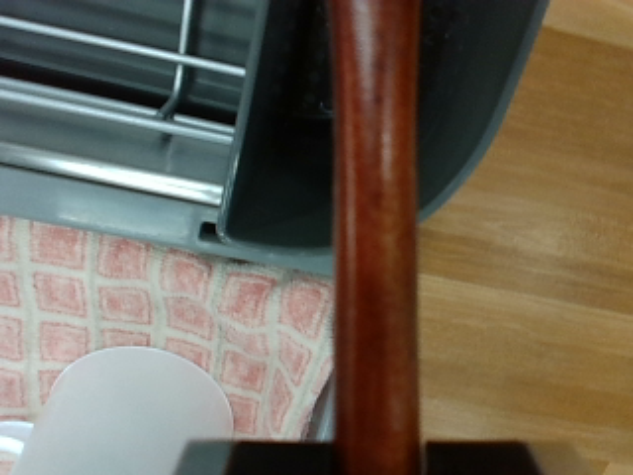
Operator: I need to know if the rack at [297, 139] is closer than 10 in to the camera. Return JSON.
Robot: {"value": true}
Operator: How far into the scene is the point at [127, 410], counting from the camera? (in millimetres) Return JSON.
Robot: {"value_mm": 200}
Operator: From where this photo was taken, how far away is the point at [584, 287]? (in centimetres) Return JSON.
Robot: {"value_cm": 33.0}
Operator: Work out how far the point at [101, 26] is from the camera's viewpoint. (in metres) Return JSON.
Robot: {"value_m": 0.233}
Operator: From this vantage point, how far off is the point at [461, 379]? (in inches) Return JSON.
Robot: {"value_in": 14.0}
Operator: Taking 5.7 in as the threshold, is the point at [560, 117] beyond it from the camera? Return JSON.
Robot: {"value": true}
